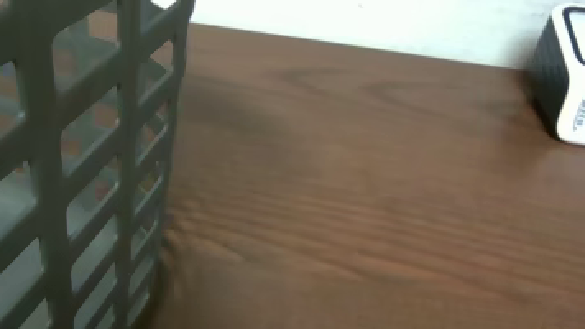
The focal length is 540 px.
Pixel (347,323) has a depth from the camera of 29cm.
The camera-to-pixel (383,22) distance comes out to 59cm.
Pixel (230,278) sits 31cm from the camera.
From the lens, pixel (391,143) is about 45cm away.
